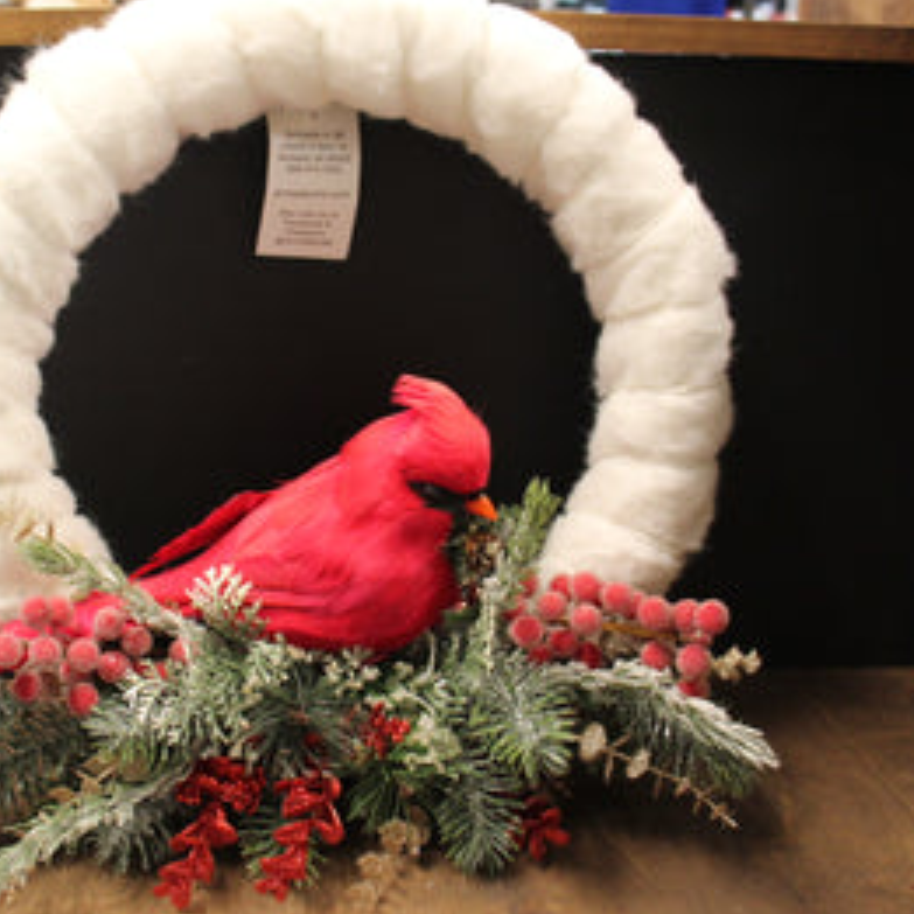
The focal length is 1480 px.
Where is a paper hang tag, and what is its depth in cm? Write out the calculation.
Pixel: (309, 183)
Opposite edges: (299, 257), (323, 110)
Span in the image = √((323 − 299)² + (257 − 110)²) = 149 px
Actual span ≈ 7.0 cm
Depth = focal length × actual span / span in the image = 1480 × 7.0 / 149 = 69.5 cm
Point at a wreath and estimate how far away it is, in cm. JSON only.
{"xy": [208, 663], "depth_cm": 59.2}
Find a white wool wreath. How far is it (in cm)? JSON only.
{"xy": [236, 82], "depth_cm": 62.4}
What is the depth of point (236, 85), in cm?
62.5
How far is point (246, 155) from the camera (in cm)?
71.1
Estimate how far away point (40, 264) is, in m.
0.61
